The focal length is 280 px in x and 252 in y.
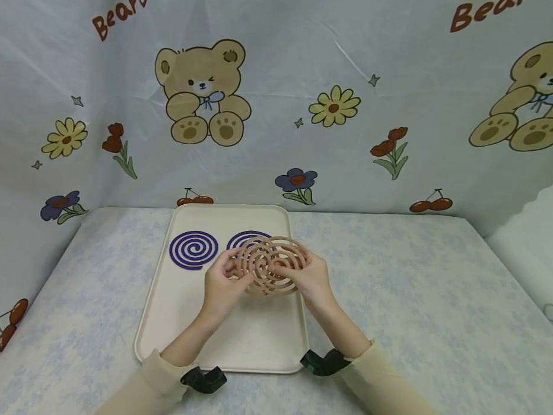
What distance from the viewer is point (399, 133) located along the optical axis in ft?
2.05

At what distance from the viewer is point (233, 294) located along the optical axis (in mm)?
421

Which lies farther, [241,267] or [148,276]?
[148,276]

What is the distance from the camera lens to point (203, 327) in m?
0.40

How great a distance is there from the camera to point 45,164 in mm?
429

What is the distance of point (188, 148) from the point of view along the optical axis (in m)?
0.60

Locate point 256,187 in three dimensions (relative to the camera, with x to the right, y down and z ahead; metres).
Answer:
(-0.050, -0.056, 0.700)

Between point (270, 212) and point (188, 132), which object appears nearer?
point (188, 132)

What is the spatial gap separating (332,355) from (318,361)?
0.080 feet

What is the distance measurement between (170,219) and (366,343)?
0.53m

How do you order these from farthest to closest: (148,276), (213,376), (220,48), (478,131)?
(478,131), (148,276), (220,48), (213,376)

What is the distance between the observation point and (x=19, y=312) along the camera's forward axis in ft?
1.53

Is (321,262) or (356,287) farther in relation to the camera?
(356,287)

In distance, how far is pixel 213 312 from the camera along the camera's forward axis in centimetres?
40.3

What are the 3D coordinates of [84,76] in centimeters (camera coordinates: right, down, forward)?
(-32.0, -24.3, 42.3)

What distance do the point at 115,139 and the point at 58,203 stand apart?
0.20 metres

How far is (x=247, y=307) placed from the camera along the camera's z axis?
54.2 centimetres

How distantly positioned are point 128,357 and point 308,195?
544mm

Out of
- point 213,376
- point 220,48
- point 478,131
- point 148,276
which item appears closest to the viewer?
point 213,376

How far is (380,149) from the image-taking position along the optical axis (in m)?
0.65

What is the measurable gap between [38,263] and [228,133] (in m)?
0.50

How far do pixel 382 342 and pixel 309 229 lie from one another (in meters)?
0.30

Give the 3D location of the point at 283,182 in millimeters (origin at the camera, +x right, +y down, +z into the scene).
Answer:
(15, -67, 689)
